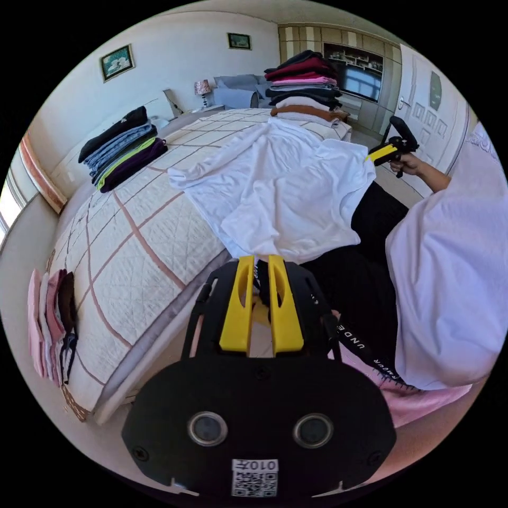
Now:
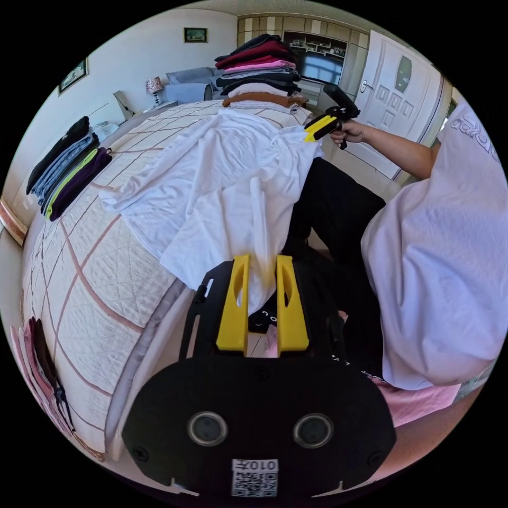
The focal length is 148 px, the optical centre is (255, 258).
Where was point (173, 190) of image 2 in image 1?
[231, 179]
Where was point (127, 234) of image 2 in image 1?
[189, 207]
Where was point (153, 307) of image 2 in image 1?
[199, 269]
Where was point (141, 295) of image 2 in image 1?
[193, 255]
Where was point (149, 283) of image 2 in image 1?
[201, 248]
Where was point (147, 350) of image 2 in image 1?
[182, 309]
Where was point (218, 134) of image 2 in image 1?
[269, 140]
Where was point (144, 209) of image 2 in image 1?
[206, 190]
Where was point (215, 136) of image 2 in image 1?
[267, 142]
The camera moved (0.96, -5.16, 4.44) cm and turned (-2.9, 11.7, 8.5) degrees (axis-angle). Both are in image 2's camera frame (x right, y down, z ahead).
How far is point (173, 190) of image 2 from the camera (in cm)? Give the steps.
Same point in image 1: (231, 179)
Lens distortion: too large to triangulate
Depth ≈ 21.6 cm
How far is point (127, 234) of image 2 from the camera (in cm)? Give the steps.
Same point in image 1: (189, 207)
Lens distortion: too large to triangulate
Depth ≈ 18.0 cm
